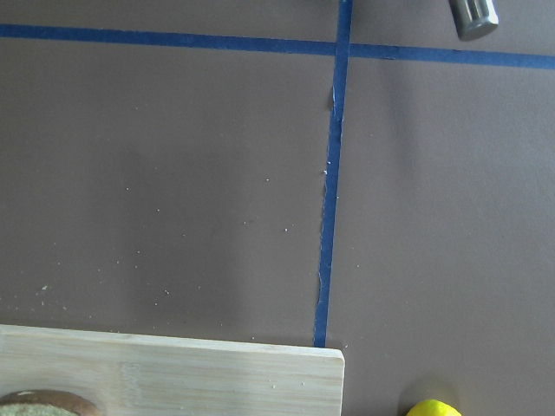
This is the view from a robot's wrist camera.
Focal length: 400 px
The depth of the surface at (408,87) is 0.31 m.
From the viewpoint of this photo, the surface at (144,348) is 0.32 m away.
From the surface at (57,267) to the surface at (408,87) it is 0.32 m.
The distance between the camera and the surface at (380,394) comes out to 0.34 m.
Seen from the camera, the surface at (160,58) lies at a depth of 0.31 m.
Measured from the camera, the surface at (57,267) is 0.33 m away.
